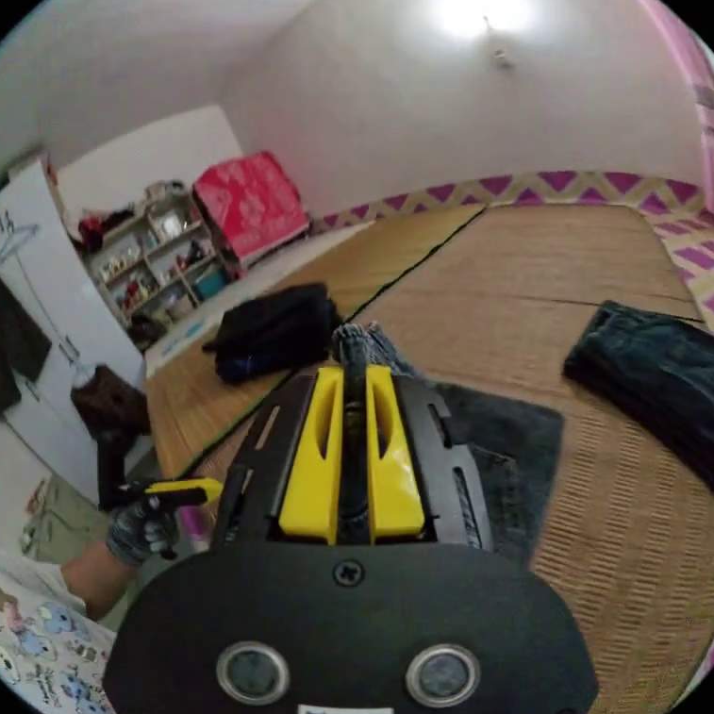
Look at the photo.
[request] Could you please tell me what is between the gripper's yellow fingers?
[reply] Dark denim fabric
[request] Is the camera closer to the spot at pixel (569, 340) than to the spot at pixel (288, 172)? Return JSON.
[reply] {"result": true}
[request] Tell me the depth offset from the spot at pixel (577, 392) to the spot at pixel (500, 366). (Unit: inches) Round it. Return JSON.
[reply] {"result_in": 4}
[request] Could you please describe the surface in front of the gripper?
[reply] It is a woven, tan-coloured mat spread out in a room.
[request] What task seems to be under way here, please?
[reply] Folding clothes
[request] What distance separates the jeans at (505, 436) from the camera? (Unit: inches) Round it. Return JSON.
[reply] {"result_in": 12}
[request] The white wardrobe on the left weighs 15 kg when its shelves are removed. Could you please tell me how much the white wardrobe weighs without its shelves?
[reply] 15 kg
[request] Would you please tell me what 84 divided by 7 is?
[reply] 12
